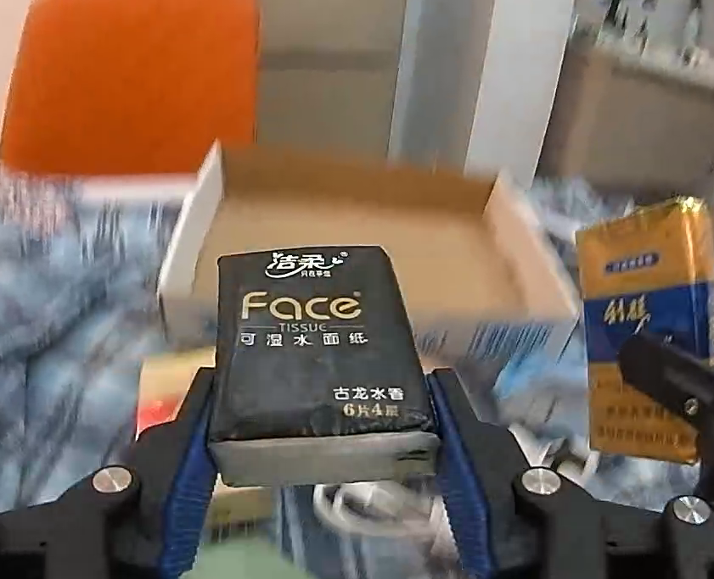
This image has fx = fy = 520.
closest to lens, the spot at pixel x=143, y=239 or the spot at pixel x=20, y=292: the spot at pixel x=20, y=292
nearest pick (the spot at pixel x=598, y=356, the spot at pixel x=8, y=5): the spot at pixel x=598, y=356
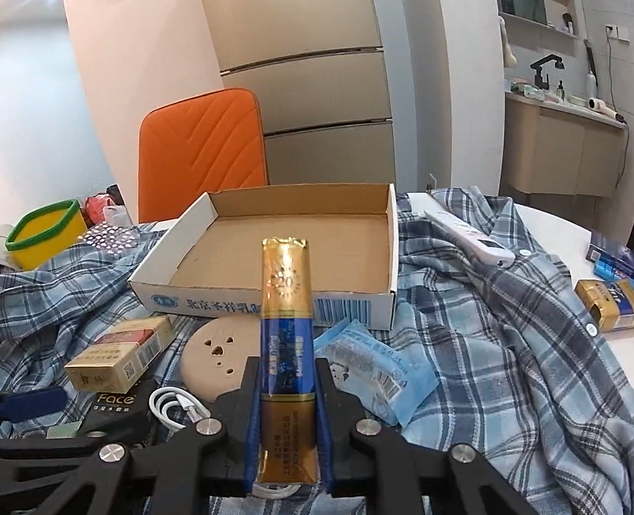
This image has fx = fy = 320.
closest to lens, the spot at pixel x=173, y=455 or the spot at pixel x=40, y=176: the spot at pixel x=173, y=455
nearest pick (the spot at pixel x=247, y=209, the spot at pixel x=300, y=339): the spot at pixel x=300, y=339
